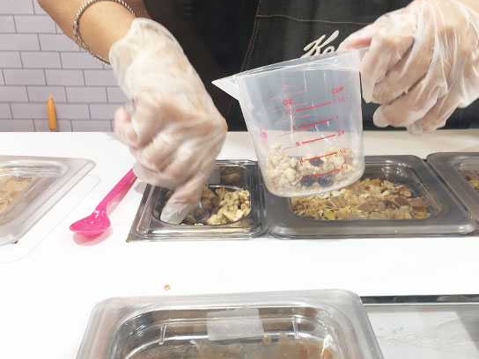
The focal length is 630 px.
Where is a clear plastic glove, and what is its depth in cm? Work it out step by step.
Pixel: (165, 115)
Opposite edges: (139, 18), (190, 210)
Apparent size = √((190 − 139)² + (210 − 18)²) = 199 px
True size ≈ 16.5 cm
Distance = focal length × true size ÷ apparent size = 630 × 16.5 ÷ 199 = 52.2 cm
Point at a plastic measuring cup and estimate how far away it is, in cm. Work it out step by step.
Pixel: (305, 121)
Opposite edges: (287, 62), (324, 192)
Apparent size = √((324 − 287)² + (192 − 62)²) = 135 px
True size ≈ 10.6 cm
Distance = focal length × true size ÷ apparent size = 630 × 10.6 ÷ 135 = 49.5 cm
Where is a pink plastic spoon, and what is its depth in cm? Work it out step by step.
Pixel: (100, 210)
Opposite edges: (81, 234), (133, 172)
Apparent size = √((133 − 81)² + (234 − 172)²) = 81 px
True size ≈ 6.7 cm
Distance = focal length × true size ÷ apparent size = 630 × 6.7 ÷ 81 = 52.1 cm
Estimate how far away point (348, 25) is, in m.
0.750
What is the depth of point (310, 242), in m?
0.526
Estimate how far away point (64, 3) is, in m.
0.668
